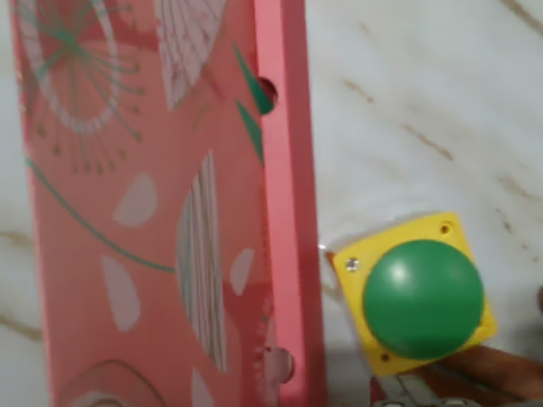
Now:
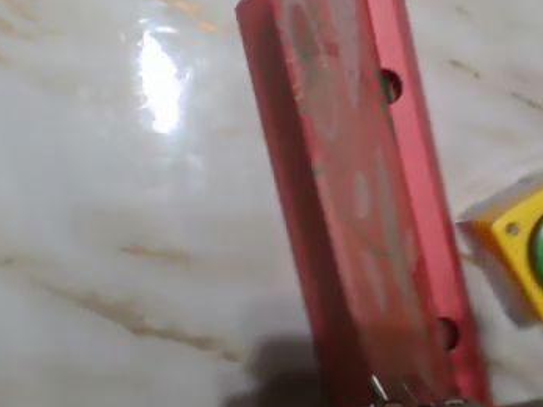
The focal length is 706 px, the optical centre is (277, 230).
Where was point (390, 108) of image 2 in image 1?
[261, 121]
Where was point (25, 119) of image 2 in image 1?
out of view
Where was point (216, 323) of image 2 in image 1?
hidden
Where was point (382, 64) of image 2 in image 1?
[260, 73]
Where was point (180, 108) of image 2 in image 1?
hidden
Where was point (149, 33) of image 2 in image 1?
hidden
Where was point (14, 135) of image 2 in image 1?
out of view
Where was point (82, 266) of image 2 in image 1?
out of view
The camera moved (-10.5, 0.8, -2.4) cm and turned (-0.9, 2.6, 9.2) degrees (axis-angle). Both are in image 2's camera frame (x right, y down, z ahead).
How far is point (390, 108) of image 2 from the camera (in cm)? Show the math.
Match in image 1: (261, 121)
Lens distortion: small
With the camera's turn undone = (261, 121) rotated by (0.9, -2.6, -9.2) degrees = (211, 116)
Shift in x = 211 - 390 = -179 px
Pixels from centre = 211 - 277 = -66 px
Depth = (focal length × move right - pixels from centre × move ahead) / shift = (706 × (-10.5) - (-66) × (-2.4)) / (-179) = (-7413 - 158.4) / (-179) = -7571.4 / (-179) = 42.3 cm
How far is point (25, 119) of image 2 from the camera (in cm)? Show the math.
Match in image 1: out of view, so can't triangulate
Depth ≈ 42.6 cm
